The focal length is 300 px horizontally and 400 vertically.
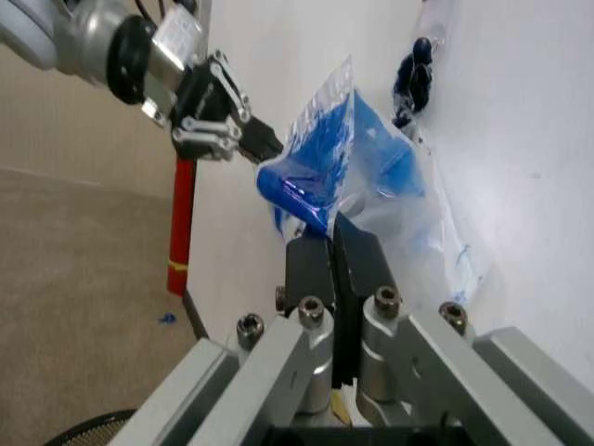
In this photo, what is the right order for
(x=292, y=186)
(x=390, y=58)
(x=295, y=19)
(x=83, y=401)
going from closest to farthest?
1. (x=292, y=186)
2. (x=390, y=58)
3. (x=295, y=19)
4. (x=83, y=401)

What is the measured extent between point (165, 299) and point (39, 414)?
1.588ft

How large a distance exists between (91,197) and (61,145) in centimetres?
33.0

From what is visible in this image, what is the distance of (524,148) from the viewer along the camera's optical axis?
26.7cm

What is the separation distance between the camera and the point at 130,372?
0.792 meters

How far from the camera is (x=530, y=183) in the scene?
26.3cm

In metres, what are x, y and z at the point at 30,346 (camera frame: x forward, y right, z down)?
(0.778, -0.690, 0.237)

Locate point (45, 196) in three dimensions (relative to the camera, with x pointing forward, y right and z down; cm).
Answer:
(159.5, -133.5, -11.6)

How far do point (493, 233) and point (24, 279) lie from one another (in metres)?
1.310

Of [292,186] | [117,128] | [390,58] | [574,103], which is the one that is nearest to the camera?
[292,186]

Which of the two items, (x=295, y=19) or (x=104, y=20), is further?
(x=295, y=19)

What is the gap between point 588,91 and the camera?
0.771ft

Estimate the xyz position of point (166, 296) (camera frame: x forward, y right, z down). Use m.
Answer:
(1.122, -0.476, 0.200)

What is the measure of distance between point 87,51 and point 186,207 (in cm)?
82.4

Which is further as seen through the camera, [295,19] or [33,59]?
[295,19]

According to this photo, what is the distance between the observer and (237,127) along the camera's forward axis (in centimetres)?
31.3

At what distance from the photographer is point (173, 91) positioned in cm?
27.6

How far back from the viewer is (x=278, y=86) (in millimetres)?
598

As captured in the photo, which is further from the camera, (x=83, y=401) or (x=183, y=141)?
(x=83, y=401)

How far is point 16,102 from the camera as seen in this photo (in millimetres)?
1678

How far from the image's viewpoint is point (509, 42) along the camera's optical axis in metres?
0.278

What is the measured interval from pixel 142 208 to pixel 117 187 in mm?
316

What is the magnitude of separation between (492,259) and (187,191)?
3.225 feet
